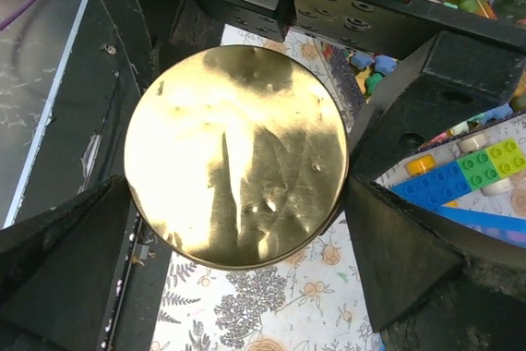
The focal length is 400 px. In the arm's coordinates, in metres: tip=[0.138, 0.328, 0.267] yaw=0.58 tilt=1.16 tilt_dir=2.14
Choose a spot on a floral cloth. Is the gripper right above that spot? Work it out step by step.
Floral cloth: at (289, 307)
Spot straight below the gripper: (235, 182)
Error right in the picture: about 0.055 m
Error up in the picture: about -0.077 m
Picture right, in the arm's axes = (cos(yaw), sin(yaw)) = (cos(0.58), sin(0.58)) = (0.836, 0.548)
Picture up, in the arm's axes = (-sin(yaw), cos(yaw)) = (-0.548, 0.836)
Move = error right * picture right + error up * picture up = 0.055 * (0.836, 0.548) + (-0.077) * (-0.548, 0.836) = (0.088, -0.034) m
Goal = tip + move = (0.138, 0.328) + (0.088, -0.034) = (0.226, 0.294) m
Length of the move = sqrt(0.088^2 + (-0.034)^2) = 0.094 m
Lined up (within 0.02 m)? 0.094 >= 0.02, so no
